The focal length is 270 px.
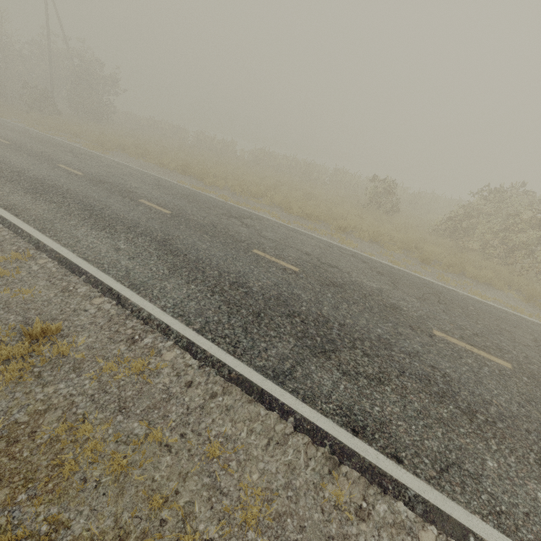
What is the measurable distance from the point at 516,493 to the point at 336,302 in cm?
393

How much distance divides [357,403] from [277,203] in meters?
11.6

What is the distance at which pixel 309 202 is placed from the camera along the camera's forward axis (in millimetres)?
15695

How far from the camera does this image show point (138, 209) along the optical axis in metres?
8.97

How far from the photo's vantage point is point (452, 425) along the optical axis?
4055 mm

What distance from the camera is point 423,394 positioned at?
4.46 m

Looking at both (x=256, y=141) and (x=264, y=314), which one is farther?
(x=256, y=141)

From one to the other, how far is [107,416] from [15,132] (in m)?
20.2

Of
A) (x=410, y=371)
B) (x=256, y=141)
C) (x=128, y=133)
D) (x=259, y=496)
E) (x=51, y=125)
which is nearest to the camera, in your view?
(x=259, y=496)

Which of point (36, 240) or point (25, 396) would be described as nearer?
point (25, 396)

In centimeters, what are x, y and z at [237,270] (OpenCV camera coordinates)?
(-81, 1, 674)

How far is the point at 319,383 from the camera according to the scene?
429 cm

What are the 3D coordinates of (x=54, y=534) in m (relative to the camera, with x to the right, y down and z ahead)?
(-1.94, 2.37, 2.43)

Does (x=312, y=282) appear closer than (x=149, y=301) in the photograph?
No

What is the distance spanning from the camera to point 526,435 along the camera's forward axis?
13.6ft

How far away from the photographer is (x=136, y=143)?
19.6m

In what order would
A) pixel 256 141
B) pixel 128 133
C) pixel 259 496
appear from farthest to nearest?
pixel 256 141 → pixel 128 133 → pixel 259 496

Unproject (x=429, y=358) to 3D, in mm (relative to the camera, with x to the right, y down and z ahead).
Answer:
(3093, 1714, 5250)

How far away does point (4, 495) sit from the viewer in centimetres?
258

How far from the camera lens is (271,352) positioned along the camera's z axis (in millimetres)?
4645

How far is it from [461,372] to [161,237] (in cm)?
763

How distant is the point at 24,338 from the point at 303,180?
2164cm
